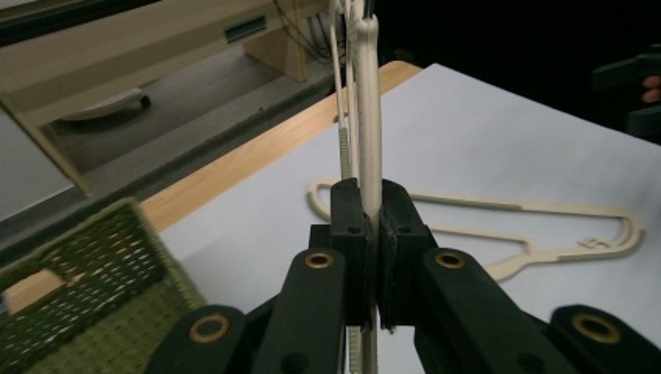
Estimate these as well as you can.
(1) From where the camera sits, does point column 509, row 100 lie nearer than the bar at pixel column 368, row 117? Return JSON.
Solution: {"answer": false}
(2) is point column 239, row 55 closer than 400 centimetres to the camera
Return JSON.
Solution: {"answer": true}
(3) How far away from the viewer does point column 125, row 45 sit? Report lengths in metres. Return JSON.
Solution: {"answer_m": 1.219}
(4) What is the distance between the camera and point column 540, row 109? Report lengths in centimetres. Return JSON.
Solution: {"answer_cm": 58.4}
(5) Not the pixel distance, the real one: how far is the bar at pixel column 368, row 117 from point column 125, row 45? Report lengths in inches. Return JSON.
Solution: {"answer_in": 57.1}
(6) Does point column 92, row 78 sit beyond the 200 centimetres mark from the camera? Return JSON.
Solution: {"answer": false}
